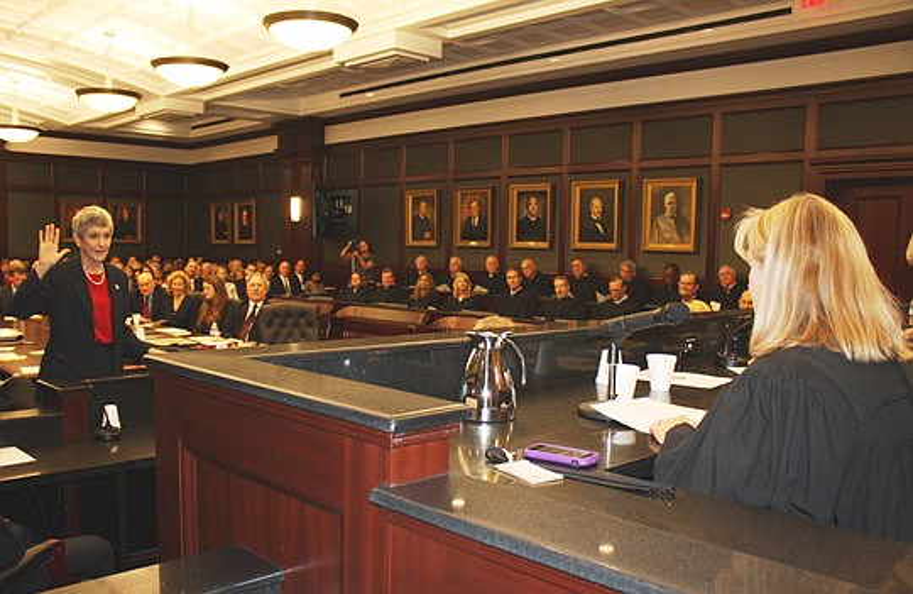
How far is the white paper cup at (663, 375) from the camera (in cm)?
287.7
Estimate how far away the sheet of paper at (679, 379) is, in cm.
323.2
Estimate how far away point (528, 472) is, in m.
1.759
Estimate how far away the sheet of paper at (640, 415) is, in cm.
246.9
